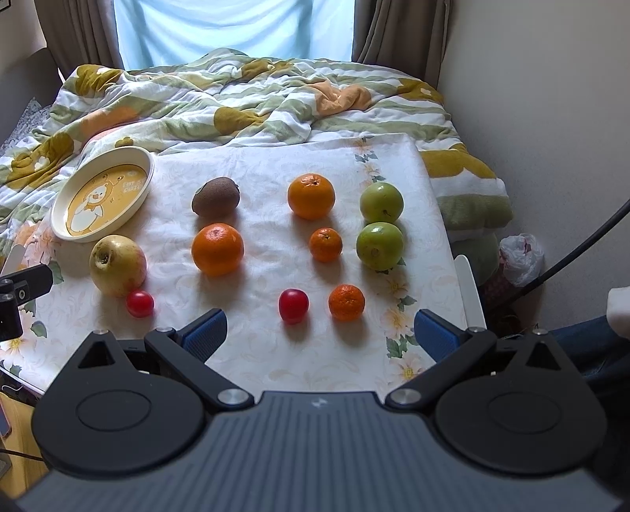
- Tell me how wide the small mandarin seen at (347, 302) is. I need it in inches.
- 1.4 inches
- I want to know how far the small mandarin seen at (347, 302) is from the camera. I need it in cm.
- 26.9 centimeters
